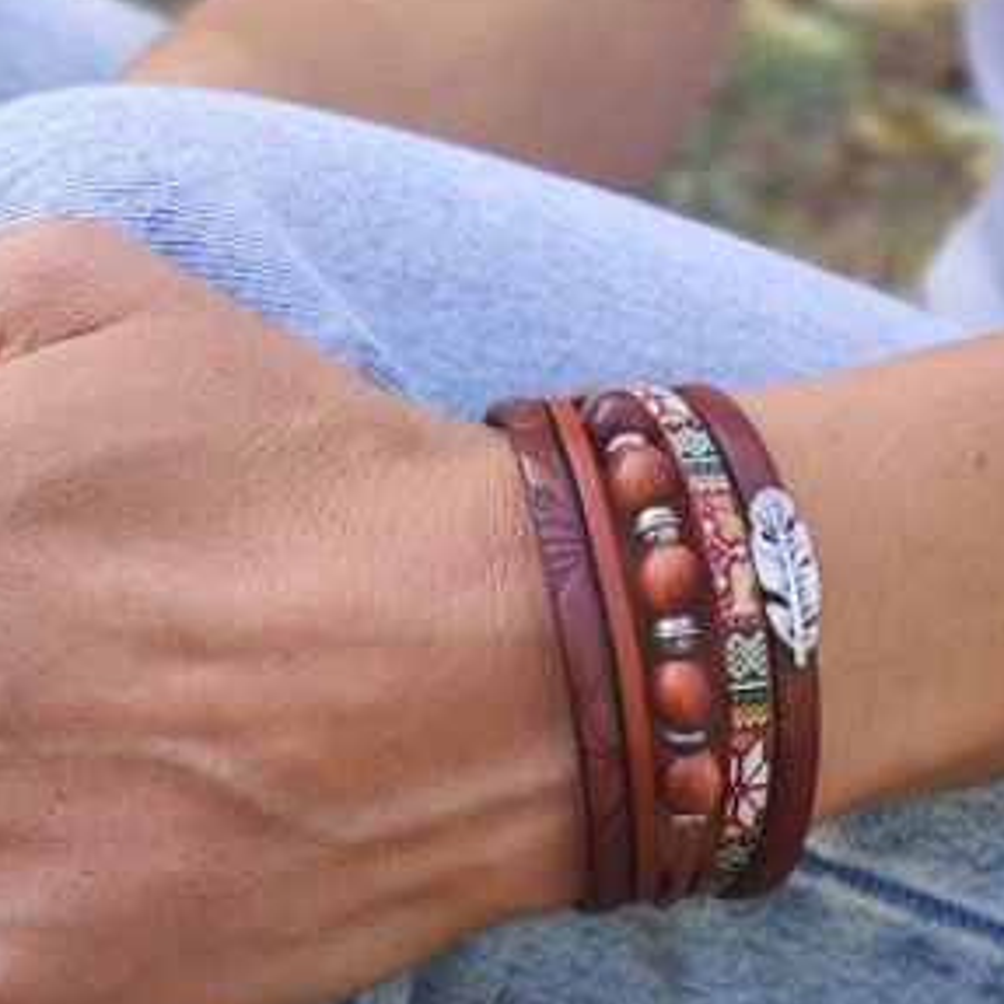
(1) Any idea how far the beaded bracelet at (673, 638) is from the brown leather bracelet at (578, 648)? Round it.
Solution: 1 cm
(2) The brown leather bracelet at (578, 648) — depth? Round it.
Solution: 47 cm
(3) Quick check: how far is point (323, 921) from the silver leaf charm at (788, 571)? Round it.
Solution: 7 cm
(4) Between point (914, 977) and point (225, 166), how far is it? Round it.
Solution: 13 cm
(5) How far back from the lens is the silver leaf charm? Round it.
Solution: 47 cm
